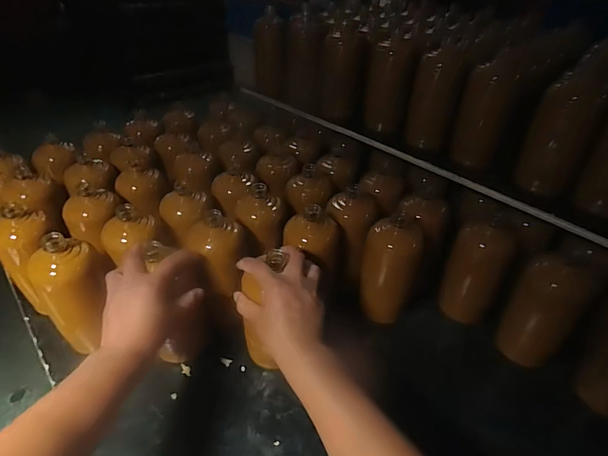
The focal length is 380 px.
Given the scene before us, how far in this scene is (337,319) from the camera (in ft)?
2.008

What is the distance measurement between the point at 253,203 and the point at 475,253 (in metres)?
0.343

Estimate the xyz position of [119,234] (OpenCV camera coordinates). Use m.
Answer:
(-0.263, 0.010, 0.544)

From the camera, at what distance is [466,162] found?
0.691 meters

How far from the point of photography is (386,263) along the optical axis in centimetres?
57.9

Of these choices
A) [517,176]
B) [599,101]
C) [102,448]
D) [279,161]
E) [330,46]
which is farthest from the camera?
[330,46]

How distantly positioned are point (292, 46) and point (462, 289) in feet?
2.169

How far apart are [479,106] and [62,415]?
0.693 m

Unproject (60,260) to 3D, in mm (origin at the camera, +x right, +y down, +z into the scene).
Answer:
(-314, 41, 492)

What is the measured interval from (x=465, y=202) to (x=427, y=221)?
15.3cm

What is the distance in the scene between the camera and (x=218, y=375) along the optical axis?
545 millimetres

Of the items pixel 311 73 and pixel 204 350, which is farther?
pixel 311 73

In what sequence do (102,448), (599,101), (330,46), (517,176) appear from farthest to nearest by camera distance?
(330,46), (517,176), (599,101), (102,448)

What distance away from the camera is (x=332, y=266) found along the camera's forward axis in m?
0.578

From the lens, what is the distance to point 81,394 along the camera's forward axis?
32.1cm

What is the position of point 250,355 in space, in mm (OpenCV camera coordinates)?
(-78, 186, 558)

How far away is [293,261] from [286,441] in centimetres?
22.3

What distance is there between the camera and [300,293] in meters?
0.427

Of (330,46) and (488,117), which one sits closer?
(488,117)

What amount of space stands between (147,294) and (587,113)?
632mm

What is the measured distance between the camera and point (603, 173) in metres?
0.553

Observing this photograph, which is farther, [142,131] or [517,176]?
[142,131]

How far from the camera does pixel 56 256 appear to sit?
1.608 ft
